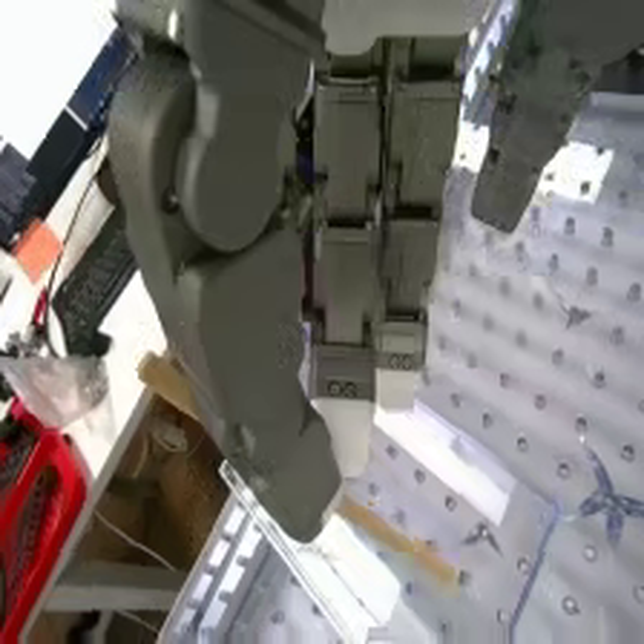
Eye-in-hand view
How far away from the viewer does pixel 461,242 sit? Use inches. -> I'd say 13.1in.
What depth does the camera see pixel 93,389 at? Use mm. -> Depth: 615mm.
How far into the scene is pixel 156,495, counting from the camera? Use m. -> Estimated at 1.458m.
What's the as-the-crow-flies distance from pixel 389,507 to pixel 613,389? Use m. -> Roughly 0.156m.
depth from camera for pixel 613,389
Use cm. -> Close to 24.2cm.
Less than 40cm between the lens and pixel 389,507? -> Yes
